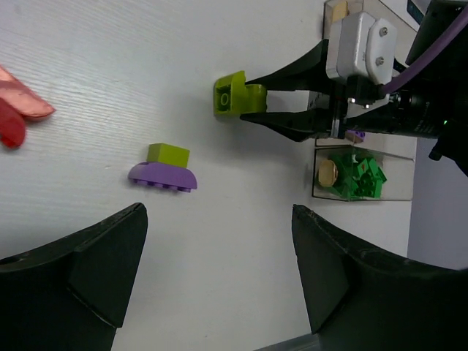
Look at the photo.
If the image were flipped so that left becomes right, which side of the purple lego at (156, 175) would the green lego at (236, 98) be on, left or right? -> Left.
Suppose the purple lego at (156, 175) gets carried past the green lego at (236, 98) to its far side. Would it go right or left across the image? -> Right.
If y grows downward from the top of the photo, does the green lego at (236, 98) have a bigger y than the yellow-green brick at (161, 153)? -> No.
